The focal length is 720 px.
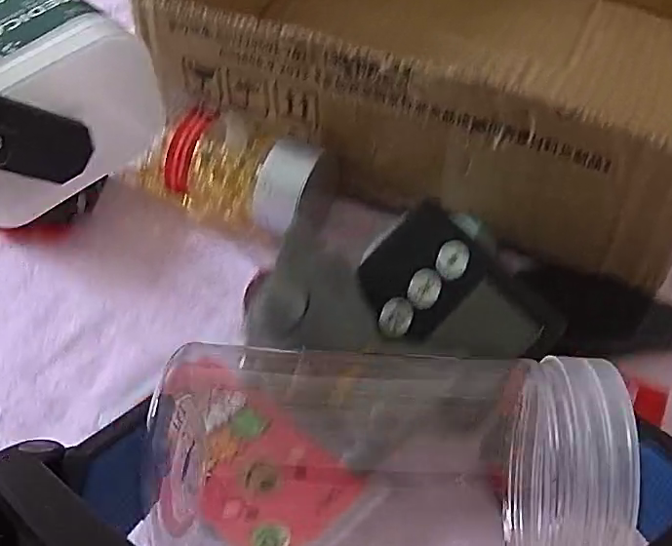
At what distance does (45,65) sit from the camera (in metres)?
0.173

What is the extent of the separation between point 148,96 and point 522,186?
0.476 ft

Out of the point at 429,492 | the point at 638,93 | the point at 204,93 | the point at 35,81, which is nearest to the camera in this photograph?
the point at 429,492

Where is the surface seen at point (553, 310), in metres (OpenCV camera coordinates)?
(0.075, 0.013, 0.245)

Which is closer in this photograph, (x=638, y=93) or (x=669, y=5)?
(x=638, y=93)

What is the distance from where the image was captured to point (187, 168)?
0.946 ft

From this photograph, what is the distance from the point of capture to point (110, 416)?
0.252 meters

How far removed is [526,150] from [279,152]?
0.095 metres

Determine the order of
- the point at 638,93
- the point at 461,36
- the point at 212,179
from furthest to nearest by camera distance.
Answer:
the point at 461,36
the point at 638,93
the point at 212,179

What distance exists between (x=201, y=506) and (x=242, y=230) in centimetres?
20.6

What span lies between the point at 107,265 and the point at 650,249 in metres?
0.220

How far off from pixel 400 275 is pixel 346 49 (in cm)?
8.7

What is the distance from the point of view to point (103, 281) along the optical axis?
0.294 m

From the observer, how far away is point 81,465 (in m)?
0.105

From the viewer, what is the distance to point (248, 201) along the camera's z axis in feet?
0.937

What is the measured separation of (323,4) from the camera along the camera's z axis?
1.343 feet

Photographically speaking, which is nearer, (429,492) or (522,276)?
(429,492)

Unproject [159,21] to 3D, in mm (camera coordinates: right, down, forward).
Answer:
(-78, -108, 298)

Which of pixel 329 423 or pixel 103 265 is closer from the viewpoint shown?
pixel 329 423

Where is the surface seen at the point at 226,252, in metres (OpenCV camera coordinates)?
(-0.046, -0.009, 0.303)

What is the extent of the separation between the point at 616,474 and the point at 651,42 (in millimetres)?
362

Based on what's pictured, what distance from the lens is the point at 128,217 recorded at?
1.041 feet

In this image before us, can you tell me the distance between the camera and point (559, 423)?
0.117 meters
